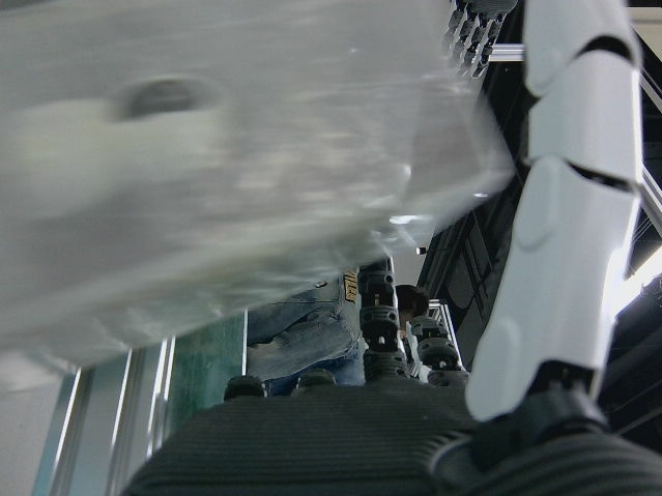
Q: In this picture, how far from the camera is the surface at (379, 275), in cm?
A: 19.9
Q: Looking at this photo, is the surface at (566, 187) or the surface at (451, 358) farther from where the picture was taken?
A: surface at (451, 358)
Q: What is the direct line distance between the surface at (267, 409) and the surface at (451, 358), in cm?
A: 13.1
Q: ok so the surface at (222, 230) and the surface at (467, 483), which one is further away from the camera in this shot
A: surface at (222, 230)
